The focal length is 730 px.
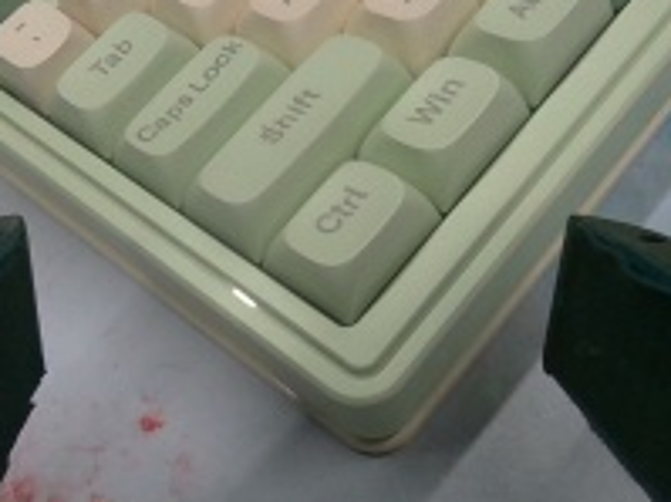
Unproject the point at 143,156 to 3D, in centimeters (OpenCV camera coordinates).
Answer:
(-3.3, -1.6, 12.3)

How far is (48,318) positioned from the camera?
14.7 cm

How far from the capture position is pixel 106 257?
0.15 m

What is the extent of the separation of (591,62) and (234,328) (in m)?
0.07

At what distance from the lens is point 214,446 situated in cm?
12.5

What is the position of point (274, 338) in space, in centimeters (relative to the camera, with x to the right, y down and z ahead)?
(-0.9, 1.3, 11.0)

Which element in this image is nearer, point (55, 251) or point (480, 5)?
point (480, 5)

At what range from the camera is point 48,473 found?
0.421ft

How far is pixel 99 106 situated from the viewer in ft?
0.42

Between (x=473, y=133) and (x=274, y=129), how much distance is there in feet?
0.10

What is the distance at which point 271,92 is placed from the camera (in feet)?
0.42

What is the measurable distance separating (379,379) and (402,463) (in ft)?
0.07

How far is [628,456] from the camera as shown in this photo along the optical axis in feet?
0.30

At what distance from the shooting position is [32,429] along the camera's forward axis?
13.4 cm

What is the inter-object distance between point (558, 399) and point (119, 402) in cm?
7.7

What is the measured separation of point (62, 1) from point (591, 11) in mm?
98

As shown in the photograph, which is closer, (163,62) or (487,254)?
(487,254)

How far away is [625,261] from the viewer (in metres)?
0.09

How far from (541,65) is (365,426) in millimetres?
62

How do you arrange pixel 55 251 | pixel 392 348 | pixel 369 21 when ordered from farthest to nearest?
pixel 55 251 → pixel 369 21 → pixel 392 348

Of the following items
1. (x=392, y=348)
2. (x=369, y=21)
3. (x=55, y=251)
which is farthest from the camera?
(x=55, y=251)

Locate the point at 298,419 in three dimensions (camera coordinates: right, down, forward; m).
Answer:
(-0.007, 0.029, 0.125)
